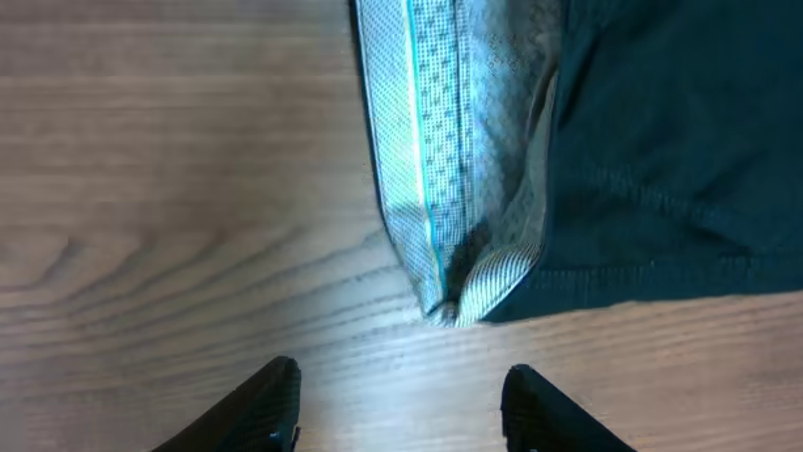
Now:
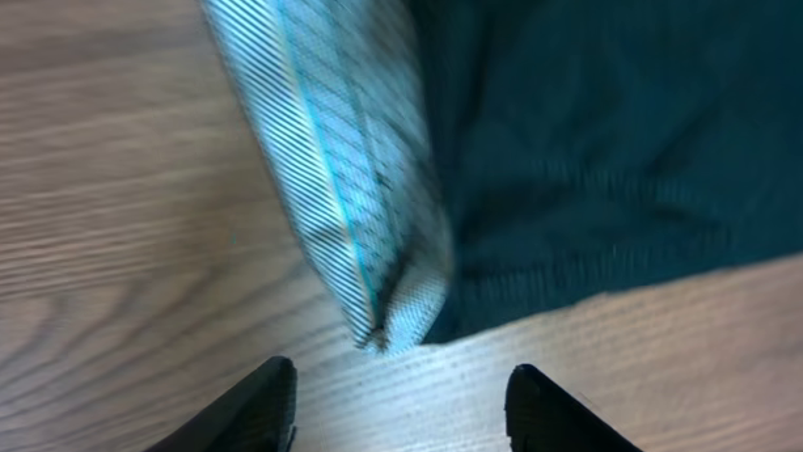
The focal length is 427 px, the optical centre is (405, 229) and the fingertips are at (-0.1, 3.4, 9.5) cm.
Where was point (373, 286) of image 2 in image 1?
[442, 263]
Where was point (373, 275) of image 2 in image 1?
[443, 254]
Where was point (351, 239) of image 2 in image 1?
[427, 218]
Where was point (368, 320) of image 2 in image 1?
[435, 292]
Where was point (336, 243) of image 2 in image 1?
[414, 220]
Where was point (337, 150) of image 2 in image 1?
[431, 136]
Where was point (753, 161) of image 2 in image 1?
[784, 202]
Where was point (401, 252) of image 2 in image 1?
[468, 236]
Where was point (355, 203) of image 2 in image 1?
[436, 187]
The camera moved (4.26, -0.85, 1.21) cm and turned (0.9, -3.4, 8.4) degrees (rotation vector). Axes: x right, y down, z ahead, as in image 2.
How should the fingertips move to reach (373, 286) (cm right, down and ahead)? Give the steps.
In image 1: (442, 263)
Lens distortion: small
With the camera's turn undone = (442, 263) rotated by (-0.9, 3.4, -8.4) degrees = (473, 262)
Shift in x = 473 − 373 = 100 px
Pixels from centre = 473 − 405 = 68 px
Depth = (focal length × move right − pixels from centre × move ahead) ÷ shift = (427 × 4.26 − 68 × 1.21) ÷ 100 = (1819.02 − 82.28) ÷ 100 = 1736.74 ÷ 100 = 17.4 cm
Right of the camera = (x − centre x) × depth ÷ focal length = (373 − 405) × 17.4 ÷ 427 = -1.3 cm
Down from the camera = (y − centre y) × depth ÷ focal length = (286 − 229) × 17.4 ÷ 427 = 2.3 cm
Offset = (right, down, depth) − fingertips = (-1.3, 2.3, 17.4) − (-0.1, 3.4, 9.5) = (-1.2, -1.1, 7.9) cm
Between the fingers? no
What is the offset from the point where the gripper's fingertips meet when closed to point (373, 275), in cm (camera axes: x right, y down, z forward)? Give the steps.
In image 1: (443, 254)
Lens distortion: small
With the camera's turn undone = (443, 254) rotated by (-0.9, 3.4, -8.4) degrees = (472, 253)
Shift in x = 472 − 373 = 99 px
Pixels from centre = 472 − 405 = 67 px
Depth = (focal length × move right − pixels from centre × move ahead) ÷ shift = (427 × 4.26 − 67 × 1.21) ÷ 99 = (1819.02 − 81.07) ÷ 99 = 1737.95 ÷ 99 = 17.6 cm
Right of the camera = (x − centre x) × depth ÷ focal length = (373 − 405) × 17.6 ÷ 427 = -1.3 cm
Down from the camera = (y − centre y) × depth ÷ focal length = (275 − 229) × 17.6 ÷ 427 = 1.9 cm
Offset = (right, down, depth) − fingertips = (-1.3, 1.9, 17.6) − (-0.1, 3.4, 9.5) = (-1.2, -1.5, 8.1) cm
Between the fingers? no
